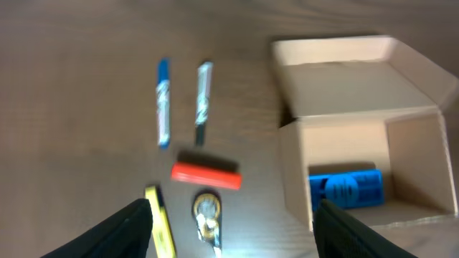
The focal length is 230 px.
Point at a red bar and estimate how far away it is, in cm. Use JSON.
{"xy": [206, 175], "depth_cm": 33.4}
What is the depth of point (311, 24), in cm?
40.5
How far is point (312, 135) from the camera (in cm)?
38.7
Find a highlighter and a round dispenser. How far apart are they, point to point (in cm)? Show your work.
Highlighter: at (161, 222), depth ≈ 34.6 cm
Round dispenser: at (206, 214), depth ≈ 35.4 cm
Offset in the image plane ≈ 6.8 cm
Depth offset = 35.4 − 34.6 = 0.8 cm
Total distance = √(offset in the image plane² + depth offset²) = √(6.8² + 0.8²) = 6.8 cm
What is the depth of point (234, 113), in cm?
38.3
